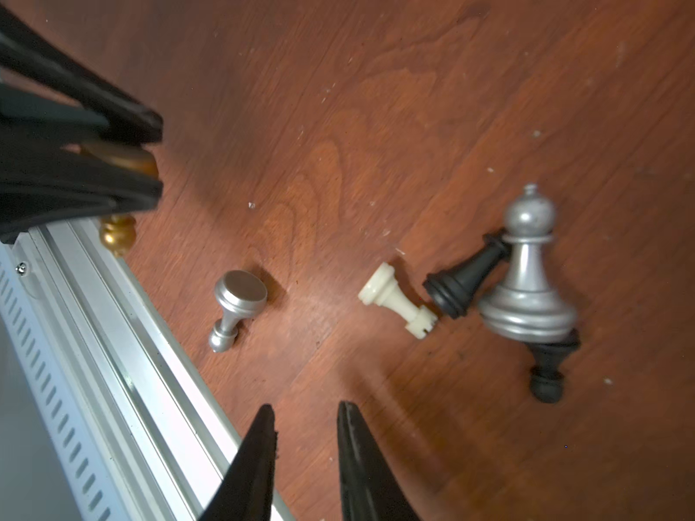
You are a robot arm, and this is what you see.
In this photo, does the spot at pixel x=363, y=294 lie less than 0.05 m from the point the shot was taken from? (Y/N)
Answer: N
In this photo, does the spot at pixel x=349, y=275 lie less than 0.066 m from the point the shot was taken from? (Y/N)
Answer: N
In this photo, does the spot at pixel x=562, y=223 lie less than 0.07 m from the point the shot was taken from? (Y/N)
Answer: N
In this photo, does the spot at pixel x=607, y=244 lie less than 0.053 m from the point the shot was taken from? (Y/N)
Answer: N
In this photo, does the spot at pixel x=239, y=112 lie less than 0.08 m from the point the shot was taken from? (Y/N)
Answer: N
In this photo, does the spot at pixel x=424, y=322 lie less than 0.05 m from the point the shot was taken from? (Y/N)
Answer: N
